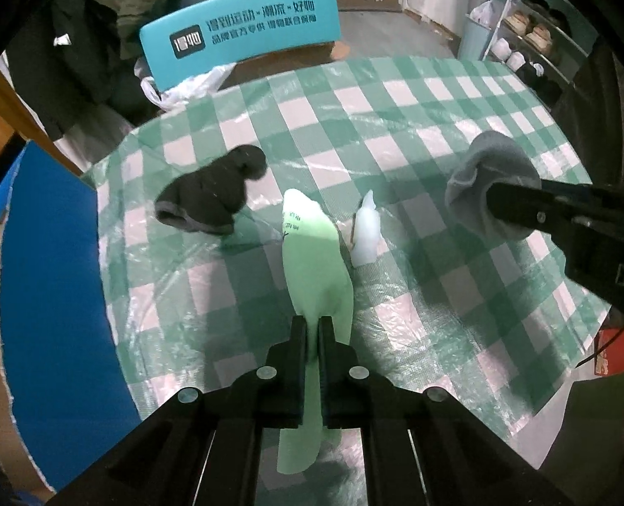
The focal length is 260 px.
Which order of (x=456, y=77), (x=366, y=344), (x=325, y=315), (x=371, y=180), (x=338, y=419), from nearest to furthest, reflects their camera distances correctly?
(x=338, y=419)
(x=325, y=315)
(x=366, y=344)
(x=371, y=180)
(x=456, y=77)

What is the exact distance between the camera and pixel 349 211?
0.193 m

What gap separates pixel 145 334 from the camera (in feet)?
0.480

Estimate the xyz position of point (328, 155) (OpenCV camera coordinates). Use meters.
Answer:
(0.014, -0.084, 0.207)

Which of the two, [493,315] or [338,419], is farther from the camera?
[493,315]

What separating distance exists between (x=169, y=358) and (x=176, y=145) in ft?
0.608

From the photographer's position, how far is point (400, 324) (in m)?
0.166

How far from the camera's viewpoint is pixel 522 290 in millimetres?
167

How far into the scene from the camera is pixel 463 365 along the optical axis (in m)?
0.148

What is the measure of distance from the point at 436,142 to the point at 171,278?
26.5cm

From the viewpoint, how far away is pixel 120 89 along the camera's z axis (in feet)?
1.383

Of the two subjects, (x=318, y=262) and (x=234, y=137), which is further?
(x=234, y=137)

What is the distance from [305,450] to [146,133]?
0.294 metres

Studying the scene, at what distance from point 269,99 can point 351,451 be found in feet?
0.996

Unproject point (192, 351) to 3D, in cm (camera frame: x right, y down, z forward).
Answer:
(-8.1, 6.7, 14.9)

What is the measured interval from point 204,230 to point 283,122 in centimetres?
12.6

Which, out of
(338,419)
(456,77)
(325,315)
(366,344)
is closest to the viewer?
(338,419)

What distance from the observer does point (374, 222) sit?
17.6 centimetres

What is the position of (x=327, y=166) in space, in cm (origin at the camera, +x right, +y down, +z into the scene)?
(1.3, -7.2, 20.4)

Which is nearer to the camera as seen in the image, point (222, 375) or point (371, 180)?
point (222, 375)

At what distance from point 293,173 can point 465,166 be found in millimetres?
134

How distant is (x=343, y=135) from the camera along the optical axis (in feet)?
0.697

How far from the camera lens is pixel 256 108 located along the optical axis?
0.697 feet
